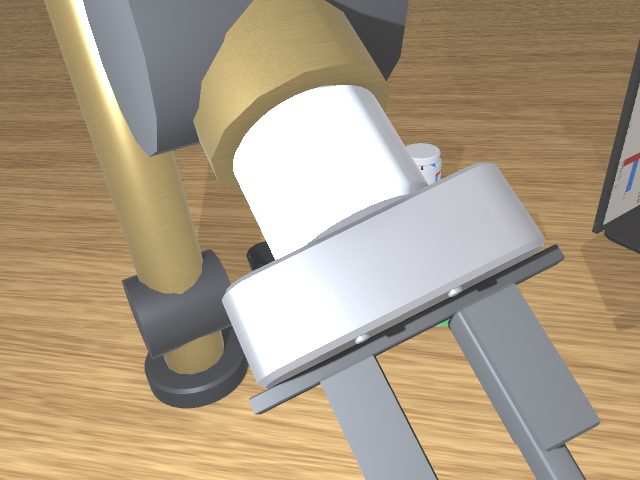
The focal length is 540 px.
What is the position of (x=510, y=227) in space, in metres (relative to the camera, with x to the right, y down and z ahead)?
(0.062, -0.004, 0.175)

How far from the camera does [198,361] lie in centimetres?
67.6

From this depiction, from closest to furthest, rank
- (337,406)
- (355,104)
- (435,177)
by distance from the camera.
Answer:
1. (337,406)
2. (355,104)
3. (435,177)

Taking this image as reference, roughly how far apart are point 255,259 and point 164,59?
67.6 centimetres

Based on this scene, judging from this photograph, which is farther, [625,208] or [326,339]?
[625,208]

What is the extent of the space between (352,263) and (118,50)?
0.13m

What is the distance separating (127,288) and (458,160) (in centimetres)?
83.7

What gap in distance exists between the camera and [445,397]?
66.8 centimetres

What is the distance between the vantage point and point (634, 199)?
745 millimetres

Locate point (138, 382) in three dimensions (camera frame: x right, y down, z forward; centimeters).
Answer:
(-24.5, 19.2, 72.5)

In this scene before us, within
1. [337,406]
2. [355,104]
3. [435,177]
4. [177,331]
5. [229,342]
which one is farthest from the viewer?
[435,177]

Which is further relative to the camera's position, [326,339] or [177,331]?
[177,331]

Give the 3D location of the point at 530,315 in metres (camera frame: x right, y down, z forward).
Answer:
(0.067, 0.024, 0.171)

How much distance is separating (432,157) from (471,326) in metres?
0.81

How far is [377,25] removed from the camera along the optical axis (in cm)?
22.1

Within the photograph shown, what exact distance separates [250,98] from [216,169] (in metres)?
0.04

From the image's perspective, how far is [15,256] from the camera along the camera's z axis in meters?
1.01

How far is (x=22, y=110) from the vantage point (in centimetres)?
174.0

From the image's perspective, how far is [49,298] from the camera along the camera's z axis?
0.89 m

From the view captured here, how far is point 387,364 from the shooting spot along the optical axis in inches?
28.36

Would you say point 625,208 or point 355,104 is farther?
point 625,208

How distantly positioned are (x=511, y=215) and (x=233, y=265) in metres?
0.79

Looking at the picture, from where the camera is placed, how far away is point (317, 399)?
680mm
